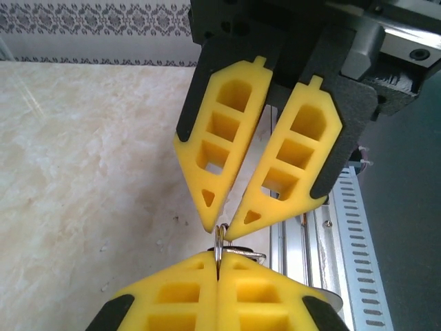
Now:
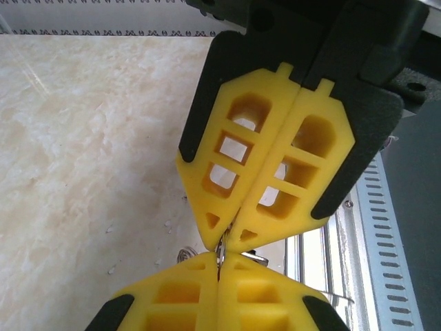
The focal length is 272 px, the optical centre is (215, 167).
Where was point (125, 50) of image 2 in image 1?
[122, 78]
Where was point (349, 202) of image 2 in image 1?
[328, 222]
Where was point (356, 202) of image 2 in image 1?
[335, 222]
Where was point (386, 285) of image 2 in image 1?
[363, 299]
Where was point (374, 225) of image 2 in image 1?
[351, 244]
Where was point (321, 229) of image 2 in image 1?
[303, 247]
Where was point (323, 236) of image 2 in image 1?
[305, 254]
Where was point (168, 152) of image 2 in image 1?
[161, 175]
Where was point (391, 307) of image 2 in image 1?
[366, 321]
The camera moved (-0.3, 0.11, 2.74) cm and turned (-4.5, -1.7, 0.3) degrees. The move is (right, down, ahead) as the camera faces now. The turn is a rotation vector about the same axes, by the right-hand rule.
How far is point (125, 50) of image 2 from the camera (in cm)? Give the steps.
In image 1: (122, 78)
Lens distortion: small
Corrected for the turn = (122, 78) rotated by (4.5, 1.7, -0.3) degrees = (128, 55)
Disparity in y = 55 - 50 = 5 px, too small to triangulate
Depth by eye: about 56.4 cm
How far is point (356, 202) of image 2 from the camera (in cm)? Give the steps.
In image 1: (335, 222)
Lens distortion: small
Corrected for the turn = (335, 222) rotated by (4.5, 1.7, -0.3) degrees = (343, 200)
Disparity in x = 343 - 356 = -13 px
Pixels from centre = 343 - 215 = 128 px
Depth = (focal length * move right - pixels from centre * move ahead) / disparity = (272 * (-0.3) - 128 * 2.74) / (-13) = (-81.6 - 350.72) / (-13) = -432.32 / (-13) = 33.3 cm
